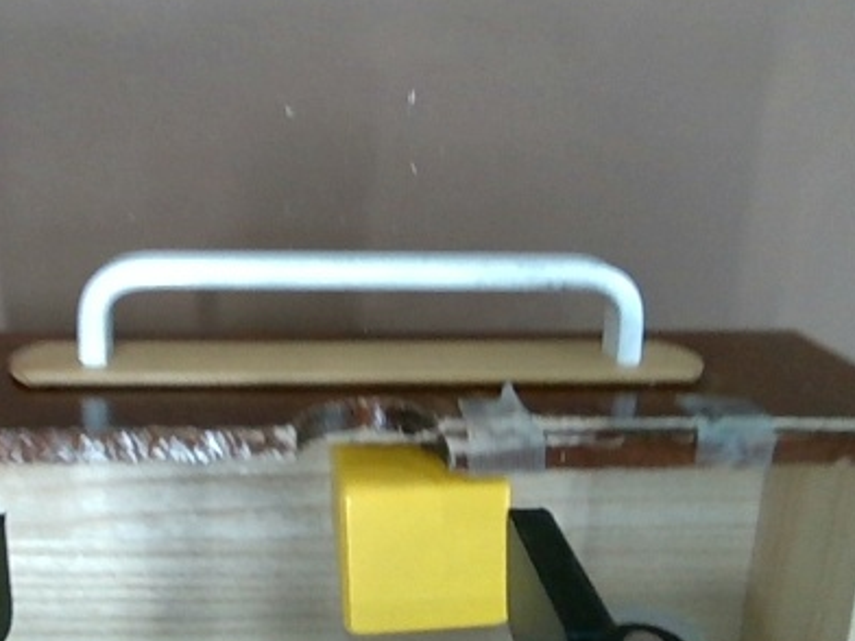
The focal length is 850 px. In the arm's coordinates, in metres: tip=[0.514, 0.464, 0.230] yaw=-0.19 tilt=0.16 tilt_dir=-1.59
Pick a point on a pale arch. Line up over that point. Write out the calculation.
Pale arch: at (363, 280)
Going straight down, the gripper lands at: (266, 352)
Error right in the picture ≈ 0.028 m
Error up in the picture ≈ 0.019 m
Picture right, in the arm's axes = (cos(yaw), sin(yaw)) = (cos(-0.19), sin(-0.19)) = (0.982, -0.189)
Picture up, in the arm's axes = (-sin(yaw), cos(yaw)) = (0.189, 0.982)
Move = error right × picture right + error up × picture up = 0.028 × (0.982, -0.189) + 0.019 × (0.189, 0.982) = (0.031, 0.013) m
New position = tip + move = (0.514, 0.464) + (0.031, 0.013) = (0.545, 0.477) m
Distance to move = √(0.031² + 0.013²) = 0.034 m
Lined up to begin with (within 0.02 m)? 0.034 ≥ 0.02, so no
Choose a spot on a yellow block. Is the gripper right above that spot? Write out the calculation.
Yellow block: at (419, 541)
Going straight down, the gripper lands at: (266, 352)
Error right in the picture ≈ 0.043 m
Error up in the picture ≈ -0.052 m
Picture right, in the arm's axes = (cos(yaw), sin(yaw)) = (cos(-0.19), sin(-0.19)) = (0.982, -0.189)
Picture up, in the arm's axes = (-sin(yaw), cos(yaw)) = (0.189, 0.982)
Move = error right × picture right + error up × picture up = 0.043 × (0.982, -0.189) + (-0.052) × (0.189, 0.982) = (0.032, -0.059) m
New position = tip + move = (0.514, 0.464) + (0.032, -0.059) = (0.546, 0.405) m
Distance to move = √(0.032² + (-0.059)²) = 0.067 m
Lined up (within 0.02 m)? 0.067 ≥ 0.02, so no
